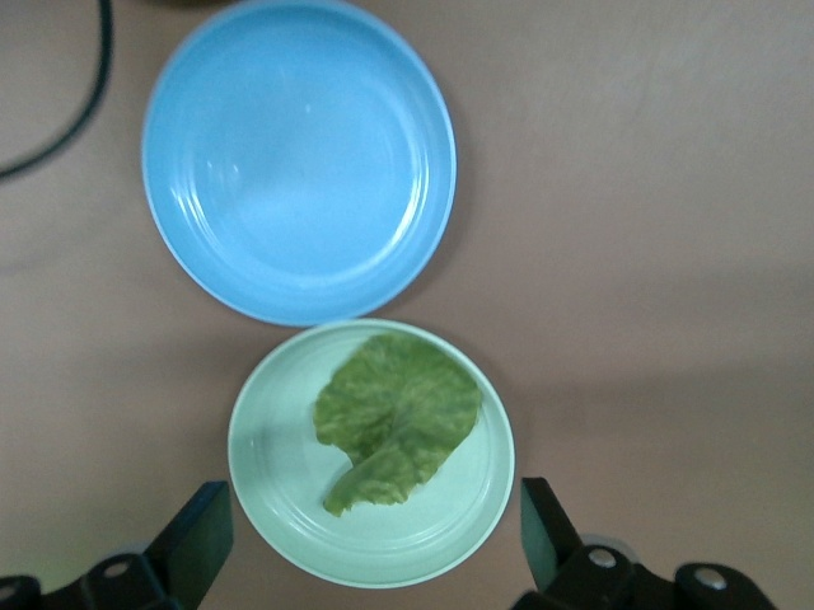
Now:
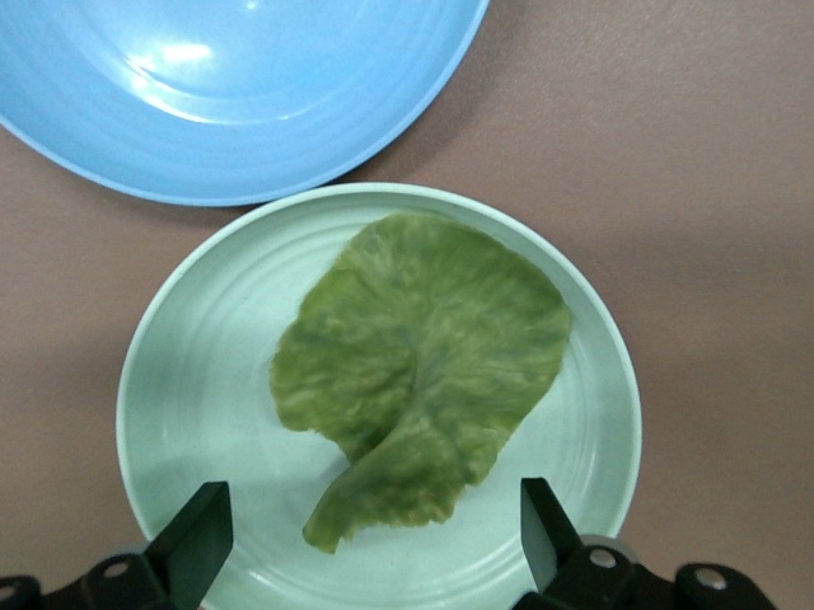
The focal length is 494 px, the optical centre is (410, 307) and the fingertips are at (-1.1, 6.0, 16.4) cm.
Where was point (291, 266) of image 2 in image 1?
[329, 353]
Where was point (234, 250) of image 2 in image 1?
[299, 346]
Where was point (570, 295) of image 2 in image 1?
[481, 387]
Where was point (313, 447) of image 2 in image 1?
[333, 454]
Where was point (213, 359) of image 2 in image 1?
[281, 399]
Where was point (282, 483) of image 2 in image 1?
[313, 473]
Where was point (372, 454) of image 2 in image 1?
[365, 461]
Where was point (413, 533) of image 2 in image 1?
[385, 508]
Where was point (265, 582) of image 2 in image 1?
[298, 530]
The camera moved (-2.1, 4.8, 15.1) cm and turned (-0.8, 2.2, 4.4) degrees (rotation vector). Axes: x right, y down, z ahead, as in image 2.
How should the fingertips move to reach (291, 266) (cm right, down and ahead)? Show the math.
Match in image 1: (329, 353)
Lens distortion: small
With the camera's turn undone = (329, 353) rotated by (0.8, -2.2, -4.4) degrees = (313, 353)
Disparity in y = 353 − 266 = 87 px
Pixels from centre = 353 − 307 = 46 px
Depth = (focal length × move down − pixels from centre × move ahead) / disparity = (494 × 4.8 − 46 × 15.1) / 87 = (2371.2 − 694.6) / 87 = 1676.6 / 87 = 19.3 cm
Right of the camera = (x − centre x) × depth / focal length = (291 − 410) × 19.3 / 494 = -4.6 cm
Down from the camera = (y − centre y) × depth / focal length = (266 − 307) × 19.3 / 494 = -1.6 cm
From the fingertips = (right, down, depth) − fingertips = (-4.6, -1.6, 19.3) − (-1.1, 6.0, 16.4) = (-3.5, -7.6, 2.9) cm
If I closed now, would that point be between the fingertips? no
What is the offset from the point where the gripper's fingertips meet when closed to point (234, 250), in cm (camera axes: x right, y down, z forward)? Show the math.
Match in image 1: (299, 346)
Lens distortion: small
With the camera's turn undone = (299, 346) rotated by (0.8, -2.2, -4.4) degrees = (282, 349)
Disparity in y = 349 − 250 = 99 px
Pixels from centre = 349 − 307 = 42 px
Depth = (focal length × move down − pixels from centre × move ahead) / disparity = (494 × 4.8 − 42 × 15.1) / 99 = (2371.2 − 634.2) / 99 = 1737 / 99 = 17.5 cm
Right of the camera = (x − centre x) × depth / focal length = (234 − 410) × 17.5 / 494 = -6.2 cm
Down from the camera = (y − centre y) × depth / focal length = (250 − 307) × 17.5 / 494 = -2.0 cm
From the fingertips = (right, down, depth) − fingertips = (-6.2, -2.0, 17.5) − (-1.1, 6.0, 16.4) = (-5.1, -8.0, 1.1) cm
If I closed now, would that point be between the fingertips? no
